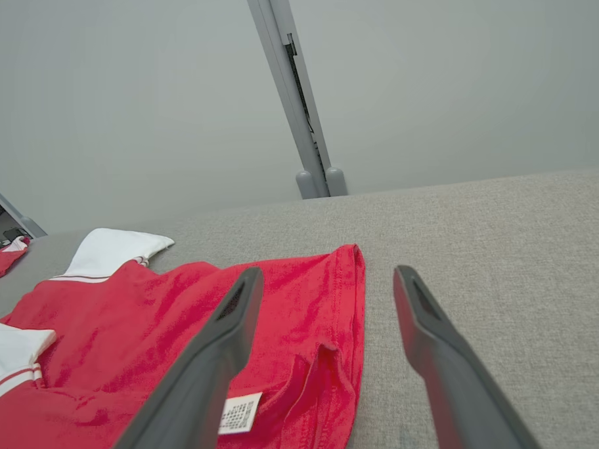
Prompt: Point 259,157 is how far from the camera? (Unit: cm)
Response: 73.1 centimeters

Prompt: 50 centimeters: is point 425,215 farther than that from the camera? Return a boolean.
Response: false

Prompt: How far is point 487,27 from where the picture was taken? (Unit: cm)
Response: 48.5 centimeters

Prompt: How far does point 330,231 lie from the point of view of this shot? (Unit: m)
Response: 0.331 meters

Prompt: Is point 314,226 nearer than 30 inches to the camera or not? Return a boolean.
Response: true

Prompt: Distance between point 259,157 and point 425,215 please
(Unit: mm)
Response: 488 millimeters

